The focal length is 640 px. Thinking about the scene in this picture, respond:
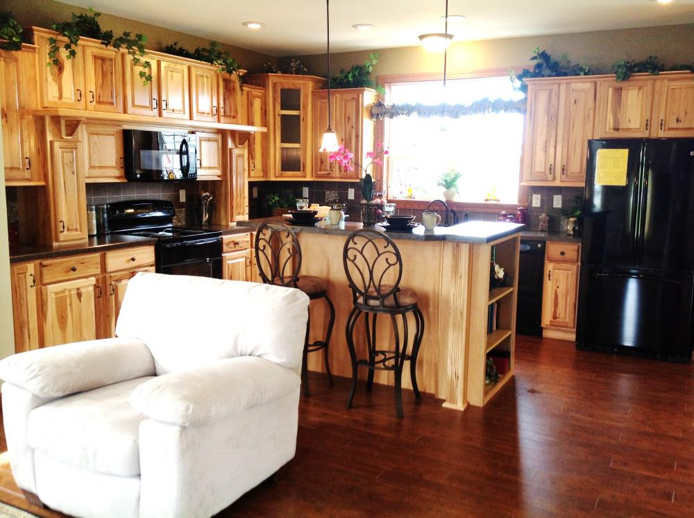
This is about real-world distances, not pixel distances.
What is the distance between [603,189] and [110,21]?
13.6 ft

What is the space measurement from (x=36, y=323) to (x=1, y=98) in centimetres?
147

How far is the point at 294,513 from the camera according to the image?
8.61ft

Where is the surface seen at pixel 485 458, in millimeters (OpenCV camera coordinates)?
(683, 984, 3146)

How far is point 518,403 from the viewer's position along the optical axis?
12.8ft

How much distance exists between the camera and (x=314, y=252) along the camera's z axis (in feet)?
14.0

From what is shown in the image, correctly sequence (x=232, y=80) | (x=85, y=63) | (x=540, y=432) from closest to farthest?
1. (x=540, y=432)
2. (x=85, y=63)
3. (x=232, y=80)

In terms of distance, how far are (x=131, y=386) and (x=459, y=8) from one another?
363 centimetres

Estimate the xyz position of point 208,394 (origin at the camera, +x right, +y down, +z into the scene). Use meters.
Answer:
(-0.51, 0.49, 2.33)

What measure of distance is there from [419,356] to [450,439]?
0.73 m

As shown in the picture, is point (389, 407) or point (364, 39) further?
point (364, 39)

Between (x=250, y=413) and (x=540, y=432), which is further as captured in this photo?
(x=540, y=432)

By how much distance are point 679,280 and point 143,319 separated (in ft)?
12.8

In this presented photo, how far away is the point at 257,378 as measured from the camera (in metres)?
2.57

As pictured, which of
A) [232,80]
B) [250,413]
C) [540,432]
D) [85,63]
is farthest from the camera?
[232,80]

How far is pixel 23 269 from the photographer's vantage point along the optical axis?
13.4 feet

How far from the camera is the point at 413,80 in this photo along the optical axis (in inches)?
250

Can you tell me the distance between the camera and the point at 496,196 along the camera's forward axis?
611cm

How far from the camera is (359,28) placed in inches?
217

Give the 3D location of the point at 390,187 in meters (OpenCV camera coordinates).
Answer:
(0.45, -0.74, 6.66)

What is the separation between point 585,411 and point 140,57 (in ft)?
13.4

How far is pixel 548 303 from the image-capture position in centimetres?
540

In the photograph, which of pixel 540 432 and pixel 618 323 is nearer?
pixel 540 432
